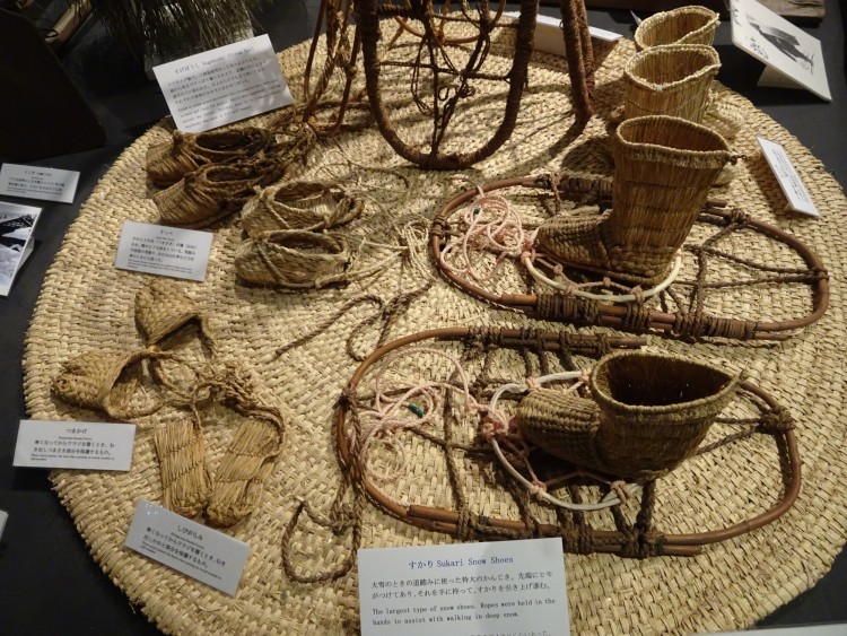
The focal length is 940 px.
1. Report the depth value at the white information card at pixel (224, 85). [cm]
198.3 centimetres
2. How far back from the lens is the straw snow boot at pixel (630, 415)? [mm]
1290 millimetres
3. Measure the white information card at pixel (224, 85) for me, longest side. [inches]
9.9 inches
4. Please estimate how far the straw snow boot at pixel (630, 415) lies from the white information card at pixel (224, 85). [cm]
117.2 centimetres
